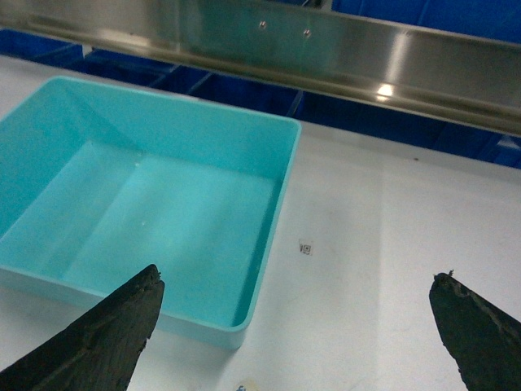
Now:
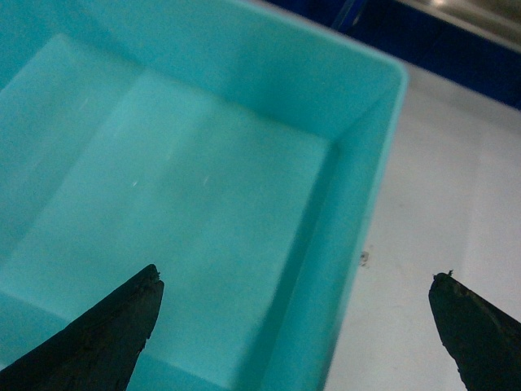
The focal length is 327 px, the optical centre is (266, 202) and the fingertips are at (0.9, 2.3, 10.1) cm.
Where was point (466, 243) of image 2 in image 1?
[381, 230]
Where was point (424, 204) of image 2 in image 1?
[348, 209]
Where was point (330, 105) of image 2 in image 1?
[266, 155]
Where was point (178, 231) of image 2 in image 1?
[175, 249]
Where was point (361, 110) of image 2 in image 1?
[284, 155]
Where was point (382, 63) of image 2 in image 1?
[285, 122]
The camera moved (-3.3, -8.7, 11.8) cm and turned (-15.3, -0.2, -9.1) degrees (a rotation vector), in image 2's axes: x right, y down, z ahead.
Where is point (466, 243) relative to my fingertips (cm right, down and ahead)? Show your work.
In image 1: (381, 230)
Lens distortion: small
Without the rotation = (381, 230) rotated by (15.3, 0.2, 9.1) degrees = (384, 161)
Disparity in x = 384 - 466 = -82 px
Pixels from centre = 384 - 266 = 118 px
Depth = (focal length * move right - pixels from centre * move ahead) / disparity = (327 * (-3.3) - 118 * 11.8) / (-82) = (-1079.1 - 1392.4) / (-82) = -2471.5 / (-82) = 30.1 cm
Right of the camera ≈ 18.6 cm
Down from the camera ≈ 3.8 cm
From the fingertips = (right, down, depth) - fingertips = (18.6, 3.8, 30.1) - (0.9, 2.3, 10.1) = (17.7, 1.5, 20.0) cm
Would closing now pinch that exact spot? no
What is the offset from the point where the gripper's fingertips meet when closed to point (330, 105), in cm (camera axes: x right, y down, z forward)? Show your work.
In image 1: (266, 155)
Lens distortion: small
Without the rotation = (266, 155) rotated by (15.3, 0.2, 9.1) degrees = (283, 61)
Disparity in x = 283 - 330 = -47 px
Pixels from centre = 283 - 266 = 17 px
Depth = (focal length * move right - pixels from centre * move ahead) / disparity = (327 * (-3.3) - 17 * 11.8) / (-47) = (-1079.1 - 200.6) / (-47) = -1279.7 / (-47) = 27.2 cm
Right of the camera = (x - centre x) * depth / focal length = (330 - 266) * 27.2 / 327 = 5.3 cm
Down from the camera = (y - centre y) * depth / focal length = (105 - 202) * 27.2 / 327 = -8.1 cm
From the fingertips = (right, down, depth) - fingertips = (5.3, -8.1, 27.2) - (0.9, 2.3, 10.1) = (4.4, -10.4, 17.1) cm
Would closing now pinch that exact spot? no
